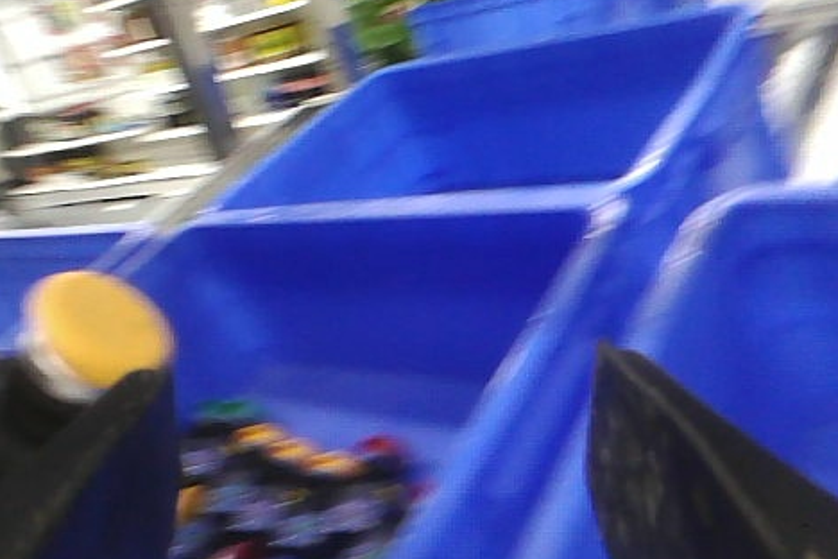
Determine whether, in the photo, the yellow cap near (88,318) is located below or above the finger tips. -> The yellow cap near (88,318) appears above the finger tips in the photo.
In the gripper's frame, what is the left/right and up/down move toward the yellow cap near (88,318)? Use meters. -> You'd move 0.075 m to the left and 0.042 m down.
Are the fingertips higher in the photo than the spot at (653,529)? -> Yes.
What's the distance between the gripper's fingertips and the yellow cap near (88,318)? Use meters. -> About 0.135 m straight-line.
